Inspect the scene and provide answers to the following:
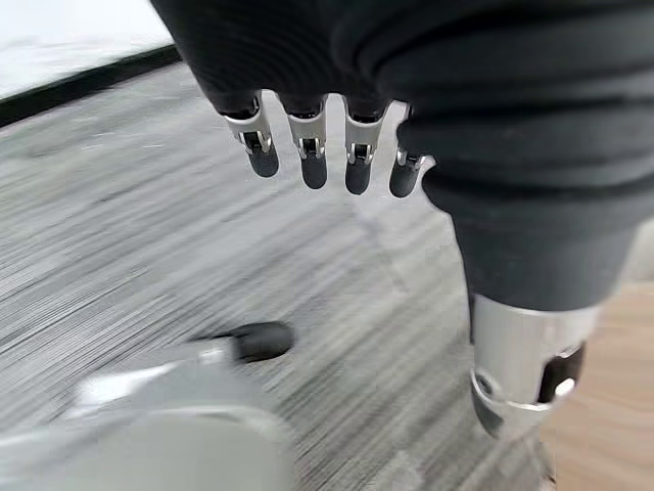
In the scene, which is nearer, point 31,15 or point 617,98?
point 617,98

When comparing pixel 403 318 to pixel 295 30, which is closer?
pixel 295 30

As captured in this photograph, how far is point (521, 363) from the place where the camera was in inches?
2.67

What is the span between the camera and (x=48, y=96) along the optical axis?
1.783 feet

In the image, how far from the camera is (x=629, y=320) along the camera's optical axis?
447 mm

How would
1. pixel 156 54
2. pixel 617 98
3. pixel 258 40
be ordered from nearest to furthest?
pixel 617 98 < pixel 258 40 < pixel 156 54

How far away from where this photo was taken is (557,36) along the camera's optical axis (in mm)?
39

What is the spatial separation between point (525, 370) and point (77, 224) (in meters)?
0.668

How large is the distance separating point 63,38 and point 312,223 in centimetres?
48.0

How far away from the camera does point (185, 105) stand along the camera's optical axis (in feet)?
2.027

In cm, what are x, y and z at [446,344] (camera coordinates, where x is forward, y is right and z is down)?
(67.1, 23.6, 16.8)

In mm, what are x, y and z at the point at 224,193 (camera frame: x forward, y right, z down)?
(606, -206, -133)

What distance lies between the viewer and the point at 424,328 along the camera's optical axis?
66.5cm

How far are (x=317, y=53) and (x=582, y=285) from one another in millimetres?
65

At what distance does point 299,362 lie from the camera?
583 mm

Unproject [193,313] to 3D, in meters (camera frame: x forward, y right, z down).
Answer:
(0.552, -0.240, 0.085)

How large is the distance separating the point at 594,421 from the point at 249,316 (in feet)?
2.010

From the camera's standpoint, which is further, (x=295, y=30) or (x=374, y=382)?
(x=374, y=382)

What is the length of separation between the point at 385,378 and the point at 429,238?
314 mm

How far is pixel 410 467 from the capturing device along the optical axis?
1.975 ft

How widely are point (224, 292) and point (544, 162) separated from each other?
57.4 cm

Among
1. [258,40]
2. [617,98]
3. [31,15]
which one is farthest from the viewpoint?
[31,15]

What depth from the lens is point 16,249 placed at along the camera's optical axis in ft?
1.670
